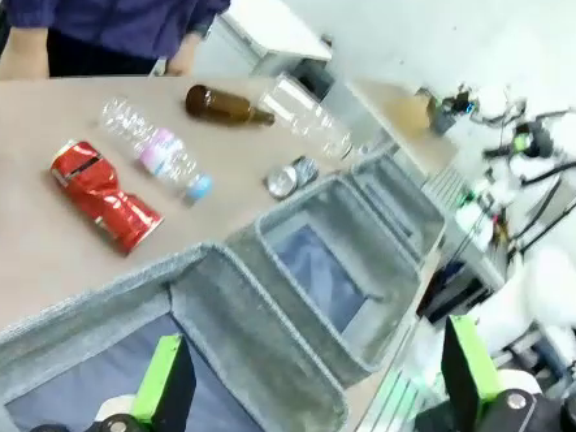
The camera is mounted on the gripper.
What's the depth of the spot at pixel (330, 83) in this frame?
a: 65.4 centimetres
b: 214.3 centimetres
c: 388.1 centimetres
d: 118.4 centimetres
c: 388.1 centimetres
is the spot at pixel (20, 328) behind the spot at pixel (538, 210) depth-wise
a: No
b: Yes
a: No
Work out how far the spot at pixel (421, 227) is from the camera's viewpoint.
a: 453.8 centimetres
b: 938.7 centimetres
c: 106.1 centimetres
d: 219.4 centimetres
c: 106.1 centimetres
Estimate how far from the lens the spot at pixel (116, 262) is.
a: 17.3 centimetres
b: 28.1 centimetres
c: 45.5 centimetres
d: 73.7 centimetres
c: 45.5 centimetres
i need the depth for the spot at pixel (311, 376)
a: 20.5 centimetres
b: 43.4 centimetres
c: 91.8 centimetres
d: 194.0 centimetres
b: 43.4 centimetres
